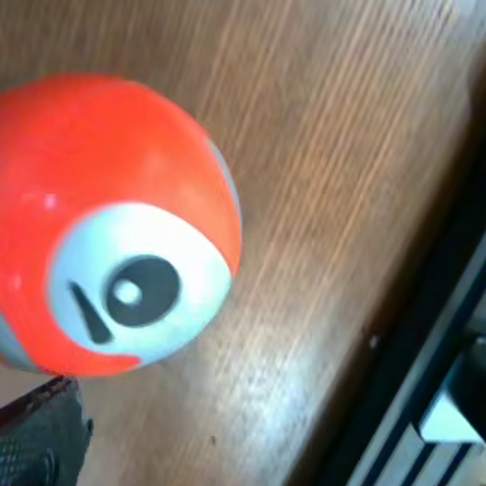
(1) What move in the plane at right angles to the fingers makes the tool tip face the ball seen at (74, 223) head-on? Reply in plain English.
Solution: Jog 3.5 cm left and 4.0 cm up.
